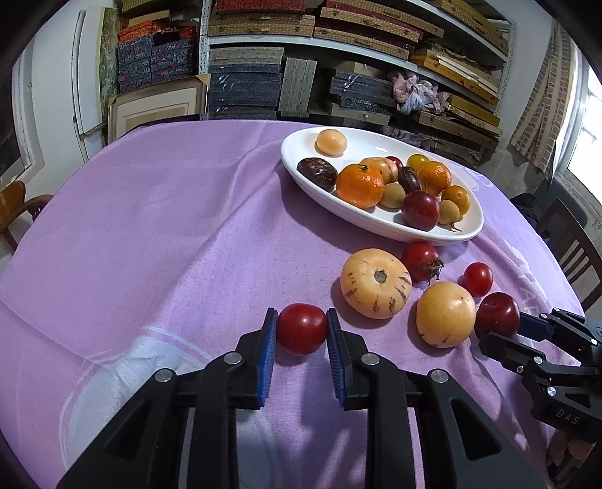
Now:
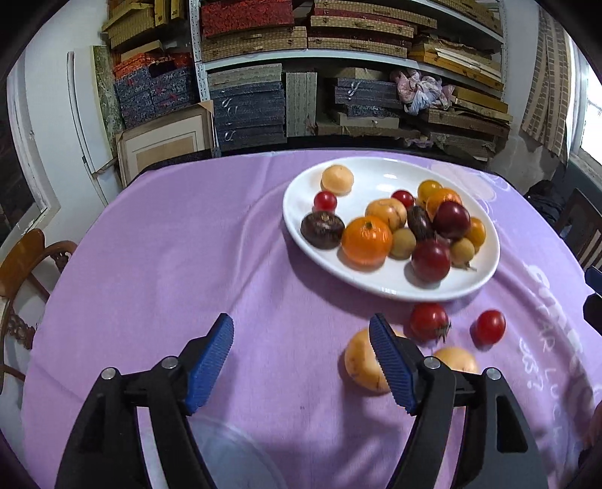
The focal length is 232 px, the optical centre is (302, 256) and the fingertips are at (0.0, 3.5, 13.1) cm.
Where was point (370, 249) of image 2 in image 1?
[363, 190]
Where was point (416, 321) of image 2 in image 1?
[408, 258]
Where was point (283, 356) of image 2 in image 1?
[272, 280]
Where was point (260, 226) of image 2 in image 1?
[255, 169]
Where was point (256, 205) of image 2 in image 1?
[252, 152]
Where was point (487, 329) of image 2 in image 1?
[475, 280]
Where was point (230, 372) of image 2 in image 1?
[211, 292]
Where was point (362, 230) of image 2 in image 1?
[357, 171]
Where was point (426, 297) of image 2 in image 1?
[419, 233]
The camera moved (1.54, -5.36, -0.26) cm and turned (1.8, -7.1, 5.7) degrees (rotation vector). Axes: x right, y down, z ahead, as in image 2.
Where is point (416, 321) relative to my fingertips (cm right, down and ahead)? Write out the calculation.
Match in image 1: (408, 258)
Lens distortion: too large to triangulate
Depth by eye ≈ 15.7 cm
Right of the camera ≈ 8.7 cm
Down from the camera ≈ 5.0 cm
From the fingertips = (right, down, depth) - fingertips = (8.7, 5.0, 15.7) - (0.0, 3.5, 13.1) = (8.7, 1.5, 2.6) cm
Between the fingers? no
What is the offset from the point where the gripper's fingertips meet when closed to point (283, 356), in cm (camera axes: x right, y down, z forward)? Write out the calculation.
Match in image 1: (272, 280)
Lens distortion: too large to triangulate
Depth by eye ≈ 16.4 cm
Right of the camera ≈ -1.4 cm
Down from the camera ≈ 7.6 cm
From the fingertips = (right, down, depth) - fingertips = (-1.4, 7.6, 16.4) - (0.0, 3.5, 13.1) = (-1.4, 4.1, 3.3) cm
Between the fingers? no
